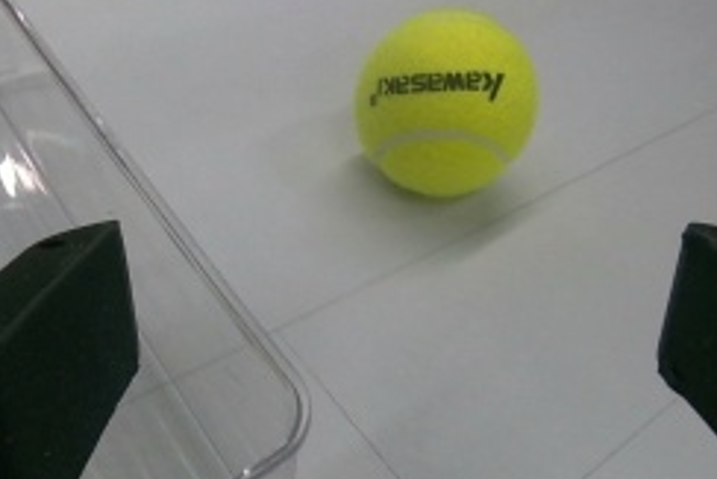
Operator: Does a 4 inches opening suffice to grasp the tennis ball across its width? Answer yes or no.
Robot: yes
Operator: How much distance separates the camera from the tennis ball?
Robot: about 8.2 inches
